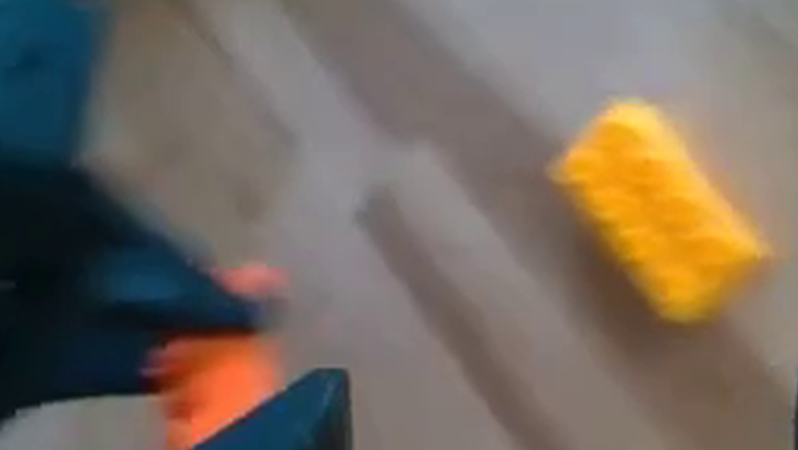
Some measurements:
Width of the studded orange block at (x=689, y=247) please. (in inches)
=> I'd estimate 1.4 inches.
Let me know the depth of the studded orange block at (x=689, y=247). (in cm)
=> I'd estimate 30.3 centimeters.
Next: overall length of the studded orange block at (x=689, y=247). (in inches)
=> Looks like 2.6 inches.
